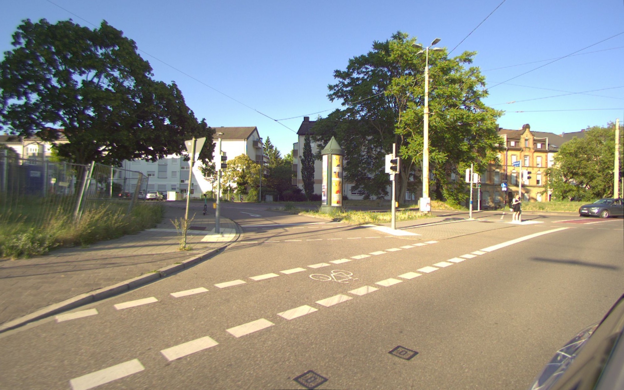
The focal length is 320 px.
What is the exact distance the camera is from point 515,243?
32.1 feet

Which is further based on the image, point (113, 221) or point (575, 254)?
point (113, 221)

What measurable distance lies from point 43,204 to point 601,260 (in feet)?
52.5

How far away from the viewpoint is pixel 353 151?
1431 inches

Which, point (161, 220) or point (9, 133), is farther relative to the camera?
point (9, 133)

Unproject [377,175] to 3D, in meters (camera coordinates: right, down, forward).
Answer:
(7.73, -1.72, 35.77)

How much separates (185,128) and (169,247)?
47.4ft

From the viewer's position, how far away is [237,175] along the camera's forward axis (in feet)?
192

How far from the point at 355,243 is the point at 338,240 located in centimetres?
87

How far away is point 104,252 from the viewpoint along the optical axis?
23.8ft

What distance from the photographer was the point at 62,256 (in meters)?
6.64

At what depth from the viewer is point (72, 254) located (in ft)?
22.8

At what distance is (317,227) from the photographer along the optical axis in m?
14.0

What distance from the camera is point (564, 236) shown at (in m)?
11.6

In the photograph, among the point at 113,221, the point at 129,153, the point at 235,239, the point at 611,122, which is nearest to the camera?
the point at 113,221

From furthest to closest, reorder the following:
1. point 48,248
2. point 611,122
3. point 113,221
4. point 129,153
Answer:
point 611,122 > point 129,153 > point 113,221 > point 48,248

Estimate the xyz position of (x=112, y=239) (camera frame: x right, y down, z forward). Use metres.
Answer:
(-5.41, 1.28, 8.95)

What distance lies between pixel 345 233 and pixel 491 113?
94.4 ft

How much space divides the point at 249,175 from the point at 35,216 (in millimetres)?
51134

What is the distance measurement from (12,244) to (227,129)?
67739mm

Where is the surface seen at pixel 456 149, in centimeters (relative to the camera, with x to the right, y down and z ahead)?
(1868, -499, 4043)

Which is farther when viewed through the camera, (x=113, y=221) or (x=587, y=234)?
(x=587, y=234)

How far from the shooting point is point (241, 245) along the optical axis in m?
9.48
